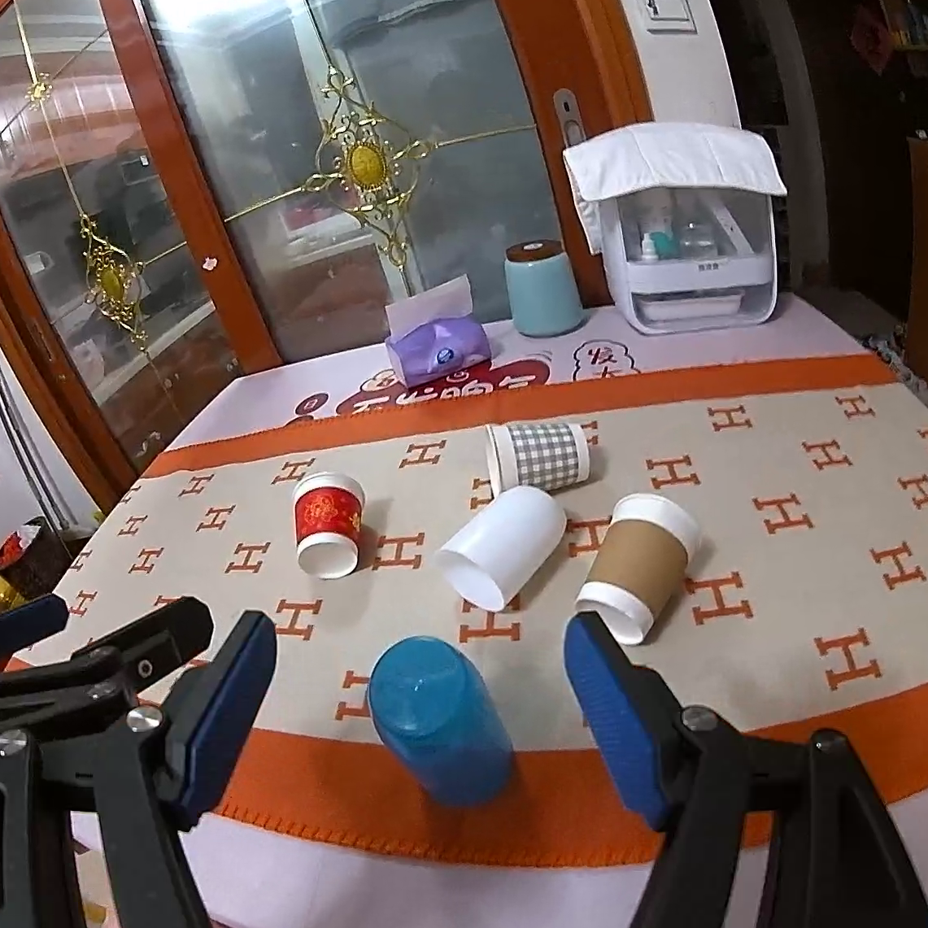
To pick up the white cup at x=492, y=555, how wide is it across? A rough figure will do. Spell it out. six centimetres
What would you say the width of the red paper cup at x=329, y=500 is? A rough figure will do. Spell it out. six centimetres
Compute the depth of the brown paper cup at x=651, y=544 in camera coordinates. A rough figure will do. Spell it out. thirty centimetres
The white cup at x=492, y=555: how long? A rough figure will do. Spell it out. eleven centimetres
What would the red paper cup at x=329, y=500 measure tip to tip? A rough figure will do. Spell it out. ten centimetres
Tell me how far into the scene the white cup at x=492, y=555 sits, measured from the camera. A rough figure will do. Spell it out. thirty-five centimetres
